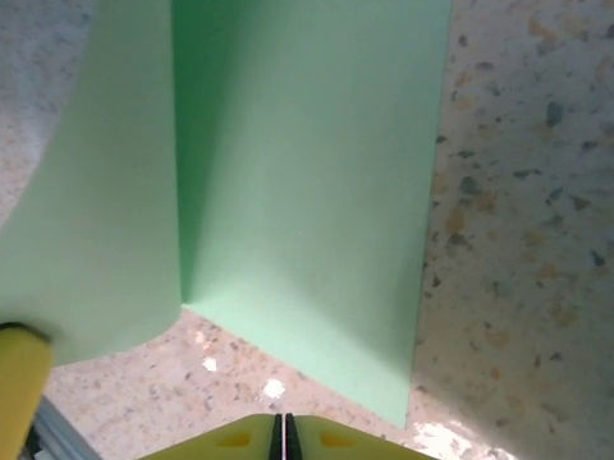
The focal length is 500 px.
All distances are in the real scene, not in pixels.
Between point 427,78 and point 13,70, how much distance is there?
17.1 centimetres

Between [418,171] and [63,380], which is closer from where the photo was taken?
[418,171]

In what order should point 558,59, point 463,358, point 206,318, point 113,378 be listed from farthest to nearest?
1. point 113,378
2. point 206,318
3. point 463,358
4. point 558,59

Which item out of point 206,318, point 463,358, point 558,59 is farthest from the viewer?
point 206,318

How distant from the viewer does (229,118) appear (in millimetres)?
113

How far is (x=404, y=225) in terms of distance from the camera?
91 millimetres

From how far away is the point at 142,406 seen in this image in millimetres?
203

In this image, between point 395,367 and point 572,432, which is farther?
point 395,367

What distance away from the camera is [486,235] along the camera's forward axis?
0.268 feet

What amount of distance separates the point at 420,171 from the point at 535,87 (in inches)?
0.86

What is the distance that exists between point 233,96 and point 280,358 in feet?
0.215

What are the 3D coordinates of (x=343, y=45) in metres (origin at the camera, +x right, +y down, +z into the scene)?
(0.006, -0.032, 0.088)

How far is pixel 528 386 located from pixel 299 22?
0.075 meters

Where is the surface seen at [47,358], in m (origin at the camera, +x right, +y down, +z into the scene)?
(-0.052, 0.026, 0.096)

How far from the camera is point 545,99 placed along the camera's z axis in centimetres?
7.0

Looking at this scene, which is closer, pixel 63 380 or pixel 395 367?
pixel 395 367

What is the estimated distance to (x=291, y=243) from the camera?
0.368 feet

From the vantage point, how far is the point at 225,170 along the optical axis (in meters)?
0.120

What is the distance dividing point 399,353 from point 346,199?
0.033 meters

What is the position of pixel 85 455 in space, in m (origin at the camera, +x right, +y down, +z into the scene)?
(-0.137, 0.140, 0.295)

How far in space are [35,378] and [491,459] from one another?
0.088 meters

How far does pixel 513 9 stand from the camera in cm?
7.0

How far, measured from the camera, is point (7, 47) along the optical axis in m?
0.182
